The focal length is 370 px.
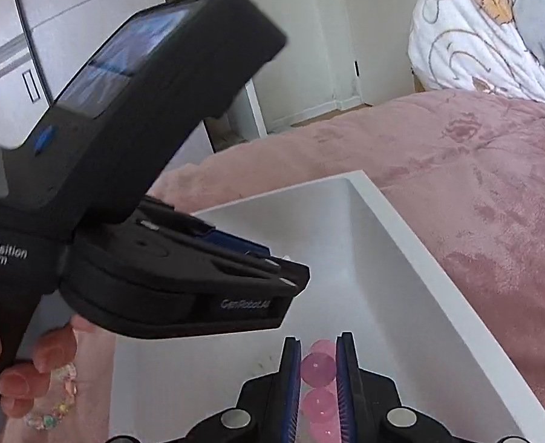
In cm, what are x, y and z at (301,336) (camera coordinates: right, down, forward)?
(2.2, 9.2, 28.6)

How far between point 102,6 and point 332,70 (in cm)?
159.0

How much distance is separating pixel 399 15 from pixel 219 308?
6.657 feet

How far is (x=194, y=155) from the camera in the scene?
1.693m

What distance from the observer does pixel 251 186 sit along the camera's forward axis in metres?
0.451

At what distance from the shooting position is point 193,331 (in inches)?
4.00

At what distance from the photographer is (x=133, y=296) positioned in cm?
8.5

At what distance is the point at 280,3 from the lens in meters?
2.025

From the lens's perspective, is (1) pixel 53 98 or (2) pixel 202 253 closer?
(2) pixel 202 253

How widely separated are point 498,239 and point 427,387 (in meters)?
0.191

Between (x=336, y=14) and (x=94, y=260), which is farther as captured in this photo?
(x=336, y=14)

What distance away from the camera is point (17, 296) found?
76 millimetres

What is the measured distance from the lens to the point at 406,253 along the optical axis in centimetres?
19.9

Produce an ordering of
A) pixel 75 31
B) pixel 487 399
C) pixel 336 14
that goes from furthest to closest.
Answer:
pixel 336 14 > pixel 75 31 > pixel 487 399

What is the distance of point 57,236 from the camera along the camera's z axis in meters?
0.077

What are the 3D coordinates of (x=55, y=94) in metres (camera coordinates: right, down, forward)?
(-0.932, -0.548, 1.318)

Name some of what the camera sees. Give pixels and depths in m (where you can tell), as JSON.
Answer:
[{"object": "pastel bead bracelet", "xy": [55, 413]}, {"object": "pink bead bracelet", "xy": [319, 370]}, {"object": "tray", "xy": [381, 236], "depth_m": 0.232}]

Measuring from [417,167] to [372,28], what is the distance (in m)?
1.910
